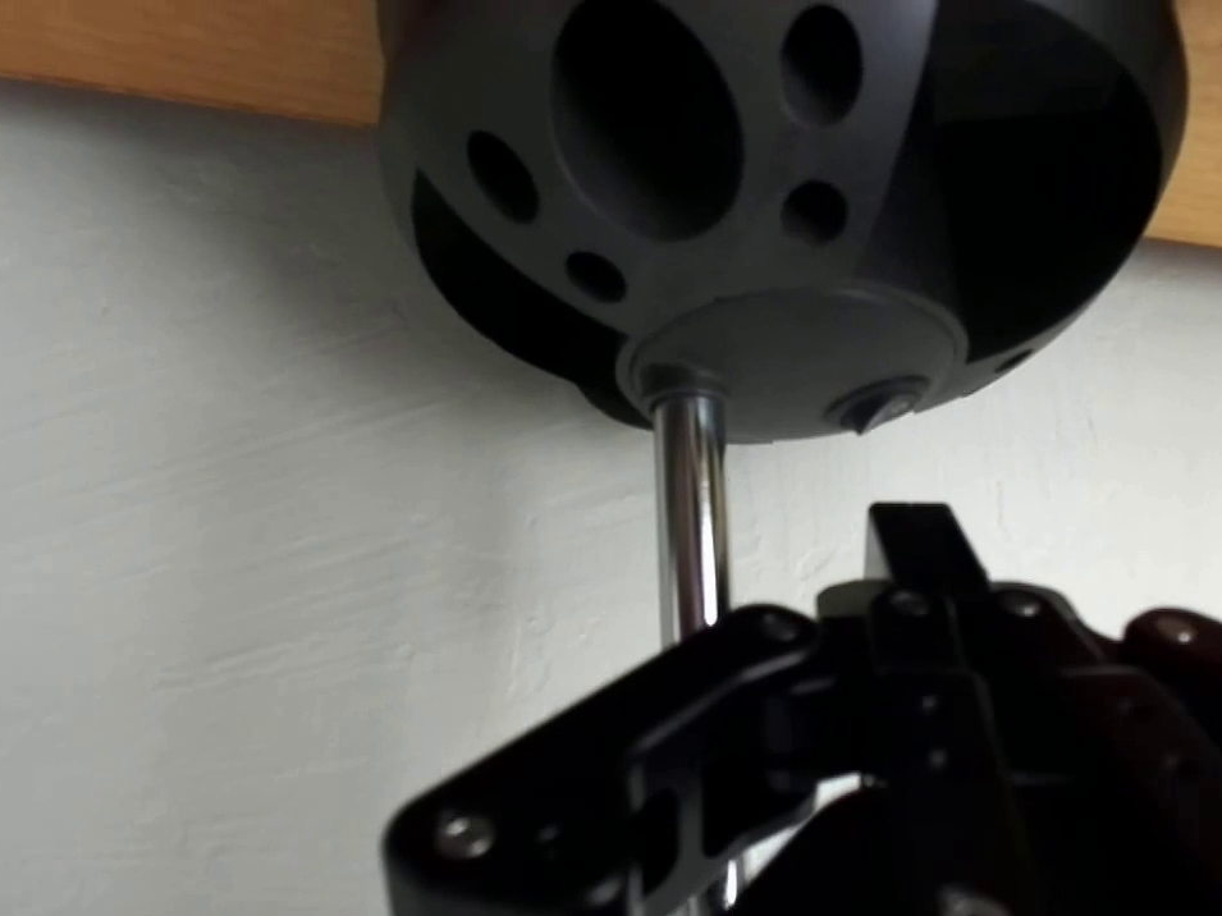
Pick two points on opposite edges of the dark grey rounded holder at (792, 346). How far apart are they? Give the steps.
Real size ≈ 15.1 cm
Edges: (398, 221), (1145, 221)
Size in pixels = 1145 − 398 = 747 px
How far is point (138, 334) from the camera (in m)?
0.246
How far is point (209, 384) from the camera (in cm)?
24.6
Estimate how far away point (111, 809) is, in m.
0.210
